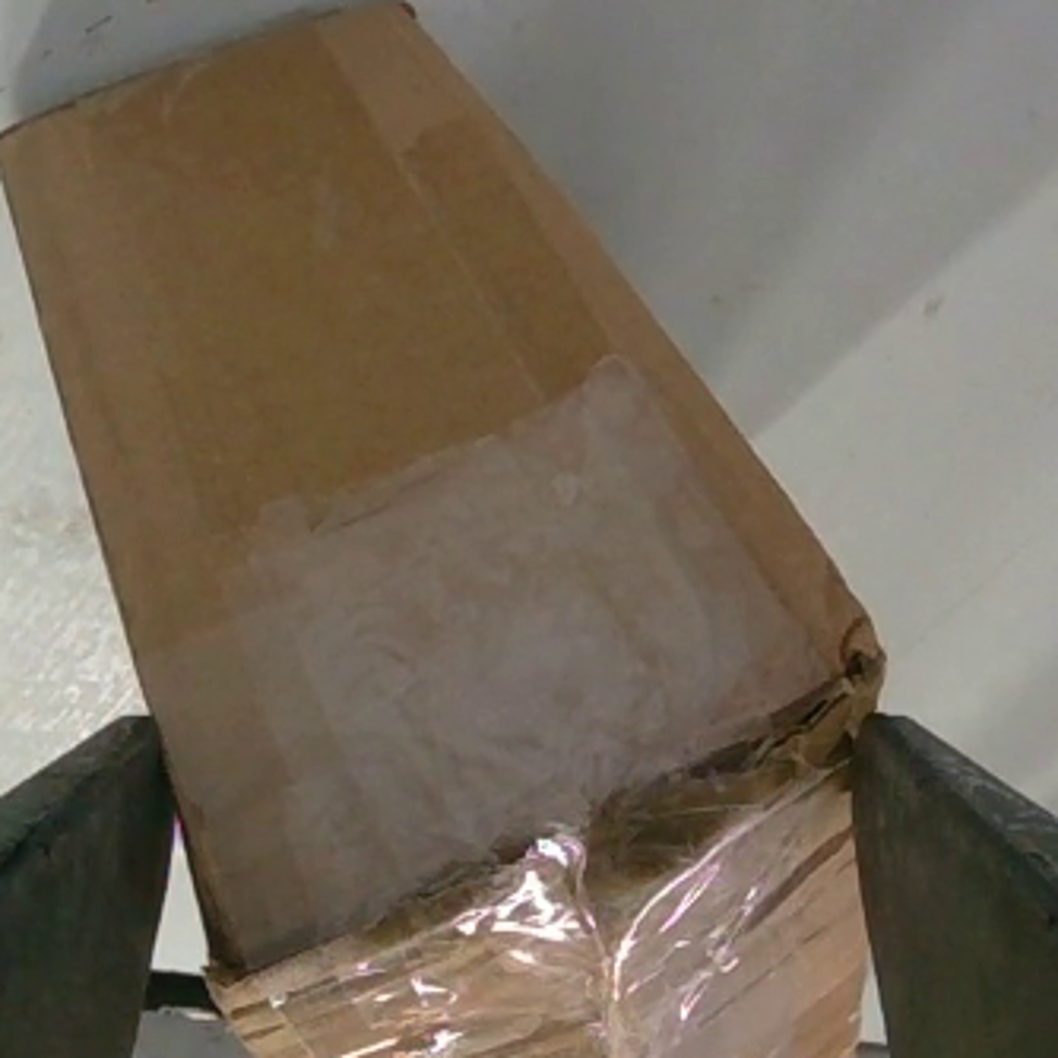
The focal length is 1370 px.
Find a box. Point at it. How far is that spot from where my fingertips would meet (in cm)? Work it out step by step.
Where the fingertips would meet: at (512, 739), depth: about 14.9 cm
Box: at (502, 635), depth: about 13.9 cm
Ahead = object depth - fingertip depth = 13.9 - 14.9 = -1.0 cm
Right of the fingertips: about -0.1 cm
Down from the fingertips: about -1.2 cm
Straight-line distance = sqrt(ahead^2 + right^2 + down^2) = sqrt((-1.0)^2 + (-0.1)^2 + (-1.2)^2) = 1.6 cm
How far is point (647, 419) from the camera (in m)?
0.150
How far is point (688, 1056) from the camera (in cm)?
16.2
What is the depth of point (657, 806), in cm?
13.1
